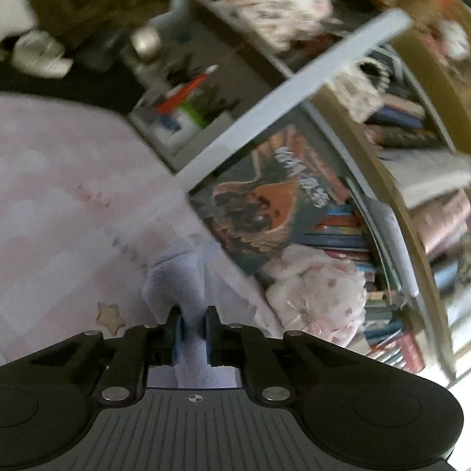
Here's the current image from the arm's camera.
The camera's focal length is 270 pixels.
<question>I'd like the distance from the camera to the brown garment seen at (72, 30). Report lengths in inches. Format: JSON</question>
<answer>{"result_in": 10.9}</answer>
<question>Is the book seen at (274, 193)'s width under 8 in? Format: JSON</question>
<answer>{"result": true}</answer>
